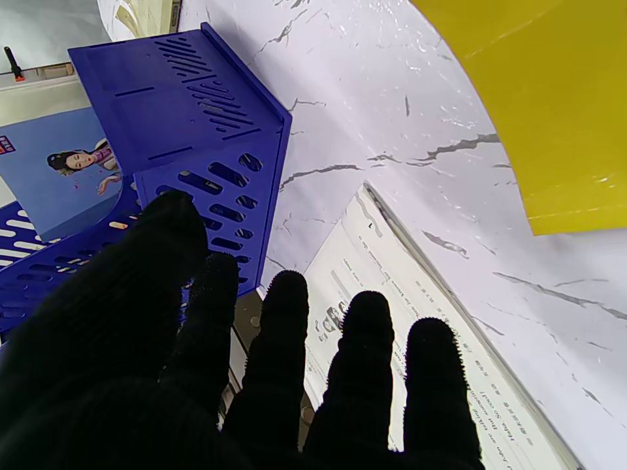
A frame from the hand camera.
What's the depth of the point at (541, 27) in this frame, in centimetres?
About 11.1 centimetres from the camera.
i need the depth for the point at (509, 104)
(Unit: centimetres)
Roughly 12.9 centimetres.
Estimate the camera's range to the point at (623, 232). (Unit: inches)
Roughly 5.1 inches.
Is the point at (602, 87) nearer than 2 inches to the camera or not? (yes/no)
No
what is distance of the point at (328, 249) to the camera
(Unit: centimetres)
28.2 centimetres or so.
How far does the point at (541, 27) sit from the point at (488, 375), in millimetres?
approx 157 millimetres
